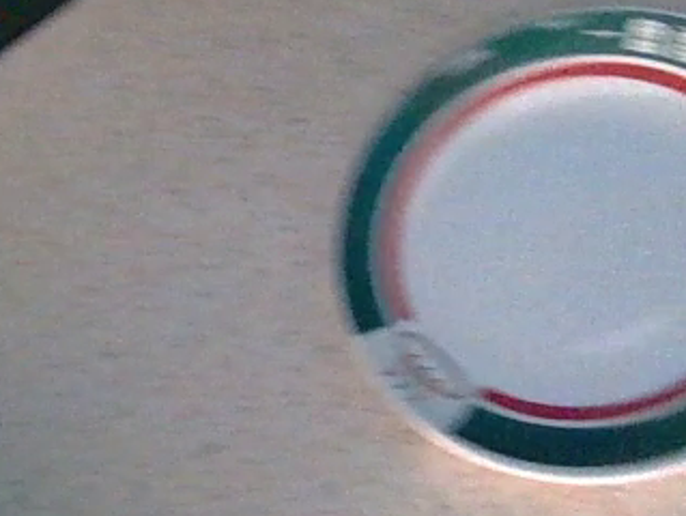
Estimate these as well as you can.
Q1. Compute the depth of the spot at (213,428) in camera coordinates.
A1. 36.3 cm

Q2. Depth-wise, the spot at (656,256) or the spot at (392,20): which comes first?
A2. the spot at (656,256)

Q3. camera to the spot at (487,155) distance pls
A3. 36.0 cm

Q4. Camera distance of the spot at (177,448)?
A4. 36.6 cm

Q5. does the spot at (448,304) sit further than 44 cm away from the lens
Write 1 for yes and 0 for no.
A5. 0

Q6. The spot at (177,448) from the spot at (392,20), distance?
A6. 21.8 cm

